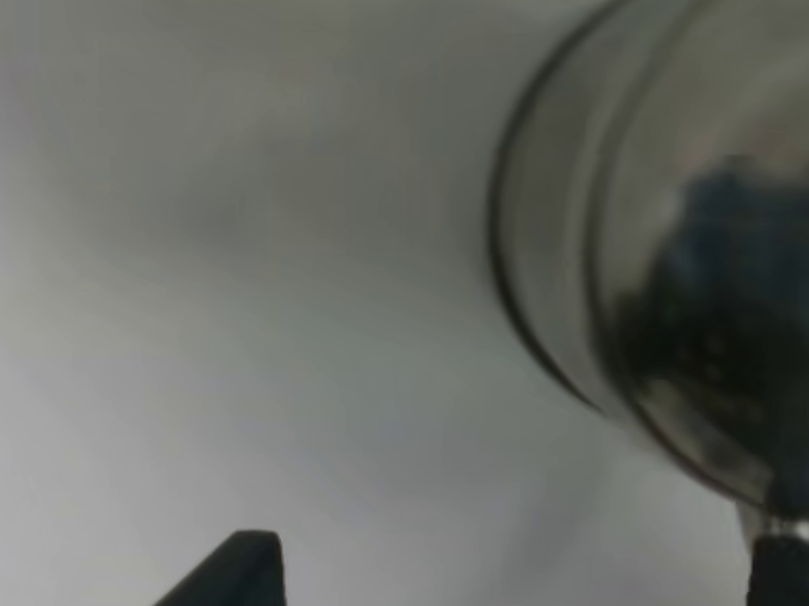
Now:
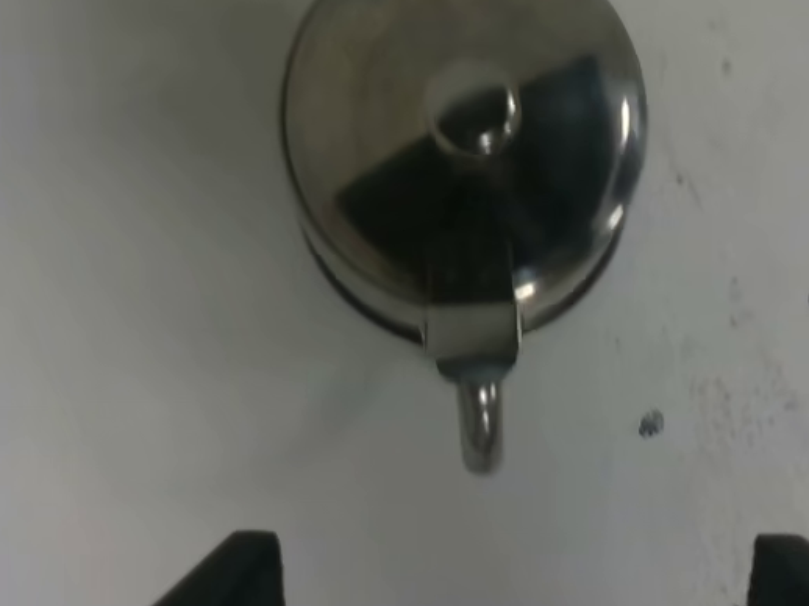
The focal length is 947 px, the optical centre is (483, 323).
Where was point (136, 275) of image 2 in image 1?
[259, 389]
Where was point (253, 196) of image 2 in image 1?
[399, 255]
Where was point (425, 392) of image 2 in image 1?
[683, 492]
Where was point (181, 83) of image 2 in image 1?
[269, 109]
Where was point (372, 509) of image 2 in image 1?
out of view
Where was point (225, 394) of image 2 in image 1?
[408, 530]
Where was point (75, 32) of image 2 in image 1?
[104, 57]
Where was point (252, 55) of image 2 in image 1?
[361, 50]
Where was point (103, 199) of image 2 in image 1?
[193, 291]
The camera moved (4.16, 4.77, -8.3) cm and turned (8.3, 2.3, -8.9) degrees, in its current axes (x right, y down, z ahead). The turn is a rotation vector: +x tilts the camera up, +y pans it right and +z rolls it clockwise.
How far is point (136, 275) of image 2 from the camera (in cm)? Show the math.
Match in image 1: (259, 389)
Lens distortion: small
Corrected for the turn = (259, 389) rotated by (-8.3, -2.3, 8.9) degrees = (195, 490)
Parallax in y = 490 − 275 = 215 px
Pixels from centre = 490 − 323 = 167 px
Depth = (focal length × move down − pixels from centre × move ahead) / parallax = (947 × 4.77 − 167 × (-8.3)) / 215 = (4517.19 − (-1386.1)) / 215 = 5903.29 / 215 = 27.5 cm
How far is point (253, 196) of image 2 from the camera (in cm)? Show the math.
Match in image 1: (399, 255)
Lens distortion: small
Corrected for the turn = (399, 255) rotated by (-8.3, -2.3, 8.9) degrees = (362, 377)
Parallax in y = 377 − 196 = 181 px
Pixels from centre = 377 − 323 = 54 px
Depth = (focal length × move down − pixels from centre × move ahead) / parallax = (947 × 4.77 − 54 × (-8.3)) / 181 = (4517.19 − (-448.2)) / 181 = 4965.39 / 181 = 27.4 cm
